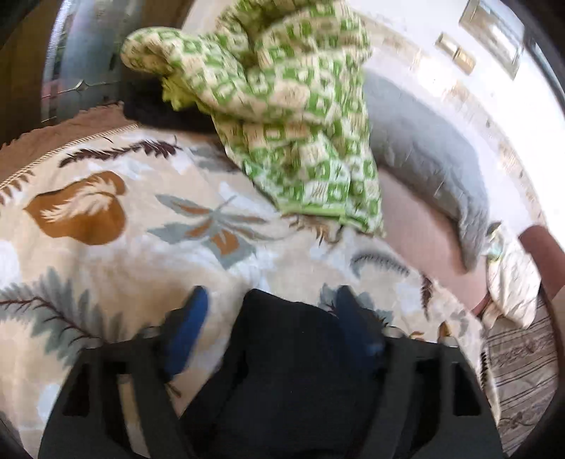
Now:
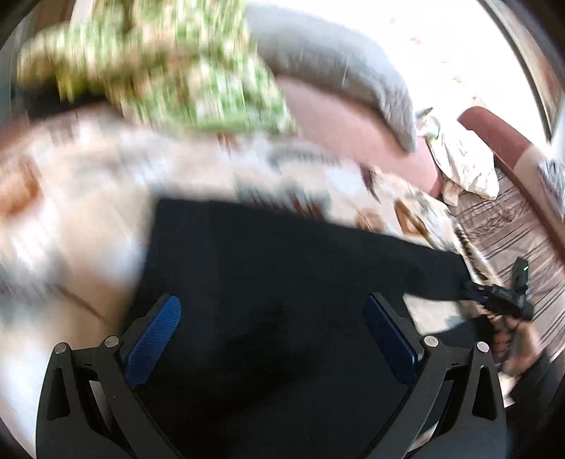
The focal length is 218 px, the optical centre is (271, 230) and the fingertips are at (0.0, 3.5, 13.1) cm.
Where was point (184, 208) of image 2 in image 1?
[273, 304]
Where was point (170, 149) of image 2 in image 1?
[270, 228]
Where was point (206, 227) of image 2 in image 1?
[288, 328]
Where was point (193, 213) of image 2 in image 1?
[280, 311]
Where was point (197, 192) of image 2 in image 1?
[287, 288]
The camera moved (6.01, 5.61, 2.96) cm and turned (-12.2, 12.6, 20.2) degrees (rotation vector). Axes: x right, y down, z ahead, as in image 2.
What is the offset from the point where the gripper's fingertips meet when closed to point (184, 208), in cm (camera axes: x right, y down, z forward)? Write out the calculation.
Match in image 1: (273, 304)
Lens distortion: too large to triangulate
Depth ≈ 19.9 cm
Right of the camera ≈ -8.3 cm
Down from the camera ≈ -2.2 cm
Offset = (right, down, depth) - fingertips = (-8.3, -2.2, 19.9) - (0.0, 3.5, 13.1) = (-8.3, -5.7, 6.8) cm
Between the fingers? no
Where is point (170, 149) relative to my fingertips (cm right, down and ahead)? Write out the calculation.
Match in image 1: (270, 228)
Lens distortion: too large to triangulate
Depth ≈ 26.5 cm
Right of the camera ≈ -14.0 cm
Down from the camera ≈ -11.3 cm
Offset = (right, down, depth) - fingertips = (-14.0, -11.3, 26.5) - (0.0, 3.5, 13.1) = (-14.0, -14.8, 13.4) cm
Between the fingers? no
